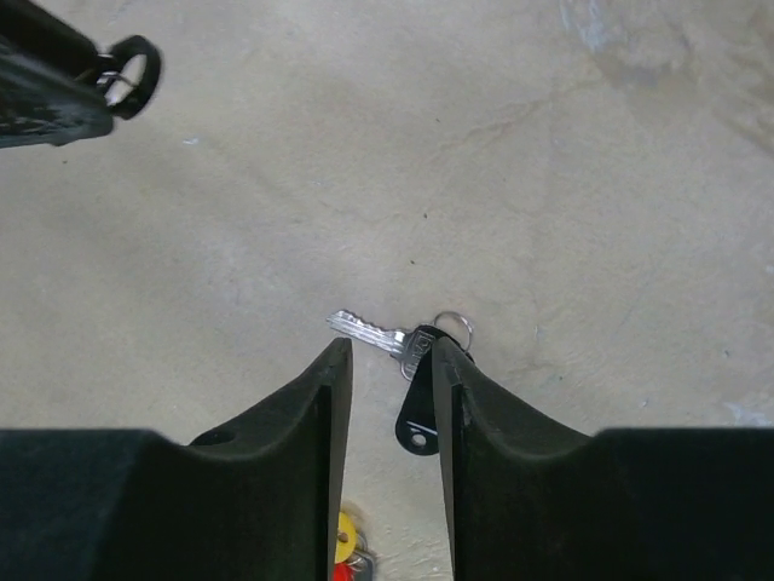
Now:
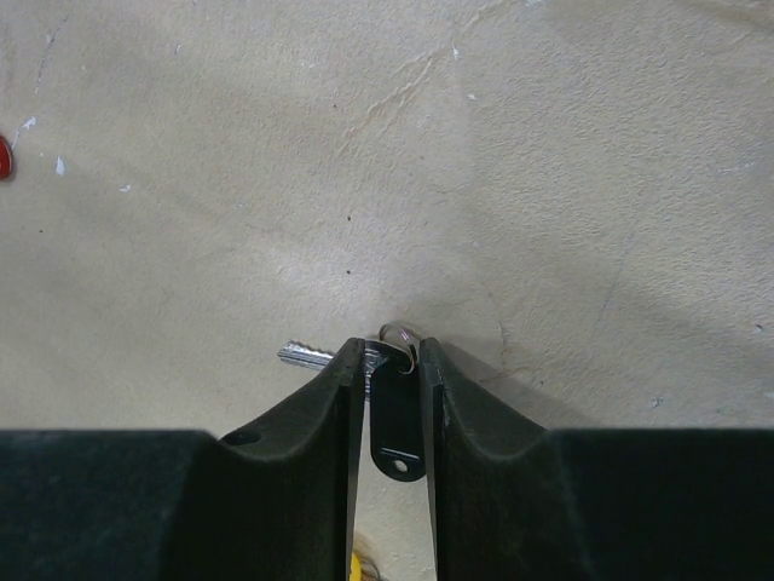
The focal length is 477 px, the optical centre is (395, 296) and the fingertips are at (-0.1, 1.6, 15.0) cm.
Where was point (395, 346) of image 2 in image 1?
[448, 332]
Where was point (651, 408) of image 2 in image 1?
[641, 407]
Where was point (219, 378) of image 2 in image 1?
[244, 342]
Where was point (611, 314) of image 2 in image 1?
[626, 329]
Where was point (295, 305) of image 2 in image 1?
[350, 283]
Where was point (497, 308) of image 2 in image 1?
[538, 312]
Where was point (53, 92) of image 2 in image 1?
[135, 31]
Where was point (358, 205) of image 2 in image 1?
[437, 206]
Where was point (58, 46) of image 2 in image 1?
out of view
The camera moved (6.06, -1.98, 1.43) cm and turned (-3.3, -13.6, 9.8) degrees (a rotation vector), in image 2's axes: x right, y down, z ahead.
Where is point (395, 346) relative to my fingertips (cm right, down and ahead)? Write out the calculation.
Match in image 1: (448, 332)
Lens distortion: small
Corrected for the turn = (448, 332) rotated by (3.3, 13.6, -9.8) degrees = (571, 286)
Parallax in x = 571 − 395 = 176 px
Pixels from centre = 571 − 395 = 176 px
Depth = (focal length × move right − pixels from centre × move ahead) ÷ parallax = (477 × 6.06 − 176 × 1.43) ÷ 176 = (2890.62 − 251.68) ÷ 176 = 2638.94 ÷ 176 = 15.0 cm
Right of the camera = (x − centre x) × depth ÷ focal length = (395 − 395) × 15.0 ÷ 477 = 0.0 cm
Down from the camera = (y − centre y) × depth ÷ focal length = (346 − 296) × 15.0 ÷ 477 = 1.6 cm
From the fingertips = (right, down, depth) − fingertips = (0.0, 1.6, 15.0) − (-0.1, 1.6, 15.0) = (0.1, 0.0, 0.0) cm
Between the fingers? yes
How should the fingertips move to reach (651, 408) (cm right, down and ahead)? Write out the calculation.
Match in image 1: (641, 407)
Lens distortion: small
Corrected for the turn = (641, 407) rotated by (3.3, 13.6, -9.8) degrees = (821, 334)
Parallax in x = 821 − 651 = 170 px
Pixels from centre = 821 − 395 = 426 px
Depth = (focal length × move right − pixels from centre × move ahead) ÷ parallax = (477 × 6.06 − 426 × 1.43) ÷ 170 = (2890.62 − 609.18) ÷ 170 = 2281.44 ÷ 170 = 13.4 cm
Right of the camera = (x − centre x) × depth ÷ focal length = (651 − 395) × 13.4 ÷ 477 = 7.2 cm
Down from the camera = (y − centre y) × depth ÷ focal length = (408 − 296) × 13.4 ÷ 477 = 3.1 cm
From the fingertips = (right, down, depth) − fingertips = (7.2, 3.1, 13.4) − (-0.1, 1.6, 15.0) = (7.3, 1.5, -1.6) cm
Between the fingers? no
